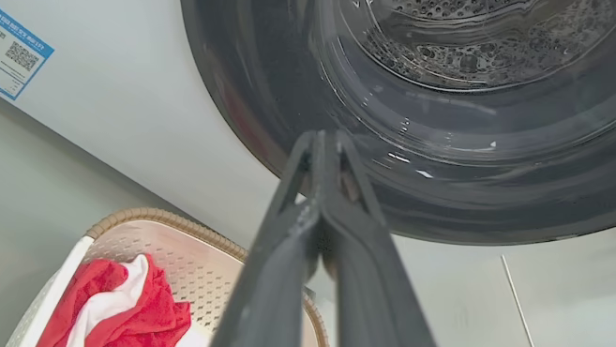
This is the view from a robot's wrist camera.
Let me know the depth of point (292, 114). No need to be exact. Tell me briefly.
Roughly 0.42 m from the viewpoint.
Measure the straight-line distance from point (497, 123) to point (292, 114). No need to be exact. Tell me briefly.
Approximately 0.21 m.
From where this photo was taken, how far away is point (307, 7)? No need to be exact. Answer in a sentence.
The depth is 0.37 m.
